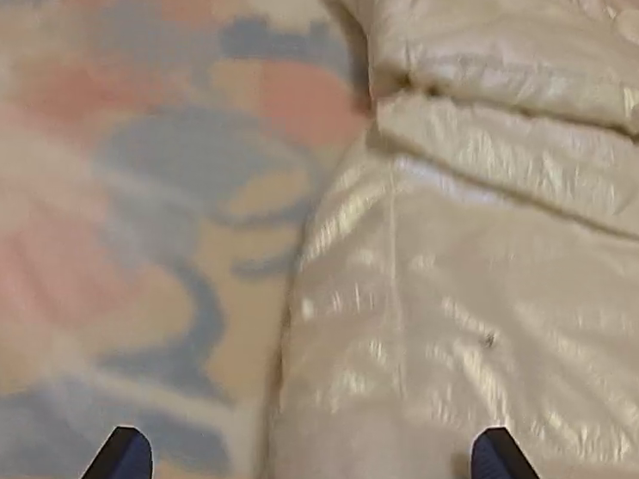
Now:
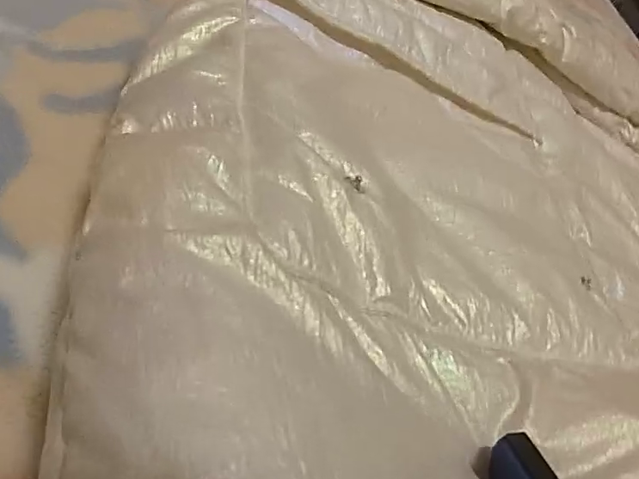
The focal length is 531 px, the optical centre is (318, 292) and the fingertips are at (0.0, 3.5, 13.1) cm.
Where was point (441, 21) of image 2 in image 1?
[571, 135]
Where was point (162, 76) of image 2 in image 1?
[330, 257]
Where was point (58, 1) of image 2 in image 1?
[228, 168]
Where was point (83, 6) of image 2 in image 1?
[252, 171]
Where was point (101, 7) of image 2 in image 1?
[267, 170]
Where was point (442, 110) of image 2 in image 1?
[573, 236]
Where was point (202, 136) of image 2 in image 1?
[363, 319]
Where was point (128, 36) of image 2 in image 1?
[296, 197]
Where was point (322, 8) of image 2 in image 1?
[458, 160]
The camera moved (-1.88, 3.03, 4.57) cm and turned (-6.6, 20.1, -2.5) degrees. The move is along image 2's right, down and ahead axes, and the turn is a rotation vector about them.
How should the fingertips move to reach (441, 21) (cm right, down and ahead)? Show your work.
In image 1: (571, 135)
Lens distortion: too large to triangulate
Depth ≈ 28.6 cm
Right of the camera ≈ 7.5 cm
Down from the camera ≈ -16.5 cm
Offset = (right, down, depth) − fingertips = (7.5, -16.5, 28.6) − (0.0, 3.5, 13.1) = (7.5, -20.0, 15.5) cm
Is that point where the fingertips would close? no
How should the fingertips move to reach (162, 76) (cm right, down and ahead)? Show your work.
In image 1: (330, 257)
Lens distortion: too large to triangulate
Depth ≈ 15.3 cm
Right of the camera ≈ -4.9 cm
Down from the camera ≈ -6.8 cm
Offset = (right, down, depth) − fingertips = (-4.9, -6.8, 15.3) − (0.0, 3.5, 13.1) = (-4.9, -10.3, 2.2) cm
Is that point where the fingertips would close? no
